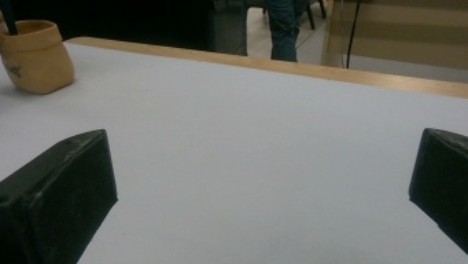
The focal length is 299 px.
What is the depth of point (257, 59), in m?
0.53
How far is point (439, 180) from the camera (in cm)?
8.2
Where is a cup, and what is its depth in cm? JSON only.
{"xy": [35, 57], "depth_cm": 36.7}
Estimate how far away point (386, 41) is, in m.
1.41
